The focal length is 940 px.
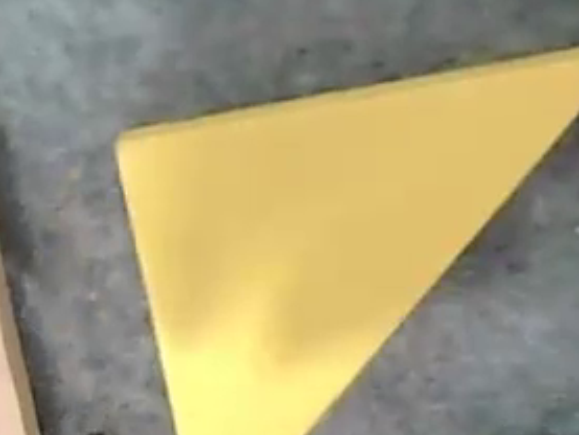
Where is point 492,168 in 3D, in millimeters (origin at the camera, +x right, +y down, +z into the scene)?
(29, -7, 141)

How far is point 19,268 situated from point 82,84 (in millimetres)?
30

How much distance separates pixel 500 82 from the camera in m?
0.14

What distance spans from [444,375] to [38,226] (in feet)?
0.23

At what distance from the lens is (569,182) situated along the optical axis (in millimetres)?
149

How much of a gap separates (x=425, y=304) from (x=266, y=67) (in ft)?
0.14

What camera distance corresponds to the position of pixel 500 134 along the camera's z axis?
140mm

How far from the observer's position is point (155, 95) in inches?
5.58

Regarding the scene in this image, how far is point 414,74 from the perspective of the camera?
0.470ft

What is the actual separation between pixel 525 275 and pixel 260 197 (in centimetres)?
4.4

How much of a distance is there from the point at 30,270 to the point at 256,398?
0.135 feet

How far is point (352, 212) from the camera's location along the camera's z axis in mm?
141

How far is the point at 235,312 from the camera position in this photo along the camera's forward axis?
0.475 ft

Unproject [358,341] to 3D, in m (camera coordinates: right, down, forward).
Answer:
(0.011, 0.019, 0.147)

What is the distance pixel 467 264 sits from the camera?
0.493 feet

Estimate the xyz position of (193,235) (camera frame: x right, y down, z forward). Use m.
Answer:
(-0.014, 0.003, 0.142)

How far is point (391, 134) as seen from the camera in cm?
13.9
